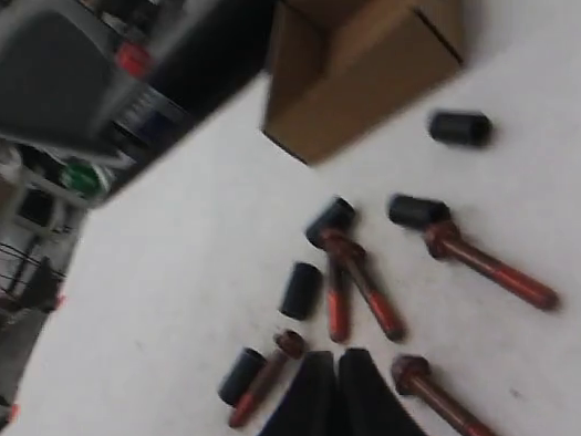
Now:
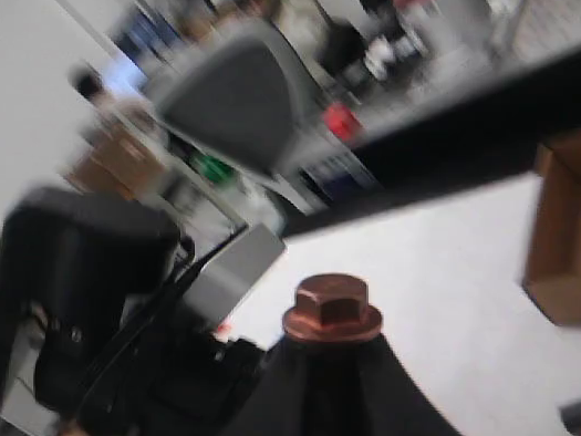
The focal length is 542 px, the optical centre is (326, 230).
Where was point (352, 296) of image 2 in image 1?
moved
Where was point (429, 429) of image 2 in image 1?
on the gripper
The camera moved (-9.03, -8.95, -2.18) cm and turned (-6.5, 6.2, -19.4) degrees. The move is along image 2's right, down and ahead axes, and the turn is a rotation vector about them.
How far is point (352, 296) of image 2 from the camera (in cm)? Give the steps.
Match in image 1: it moved, so can't triangulate
Depth ≈ 10.2 cm
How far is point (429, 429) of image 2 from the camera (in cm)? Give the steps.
Match in image 1: it moves with the camera, so can't triangulate
Depth ≈ 8.5 cm
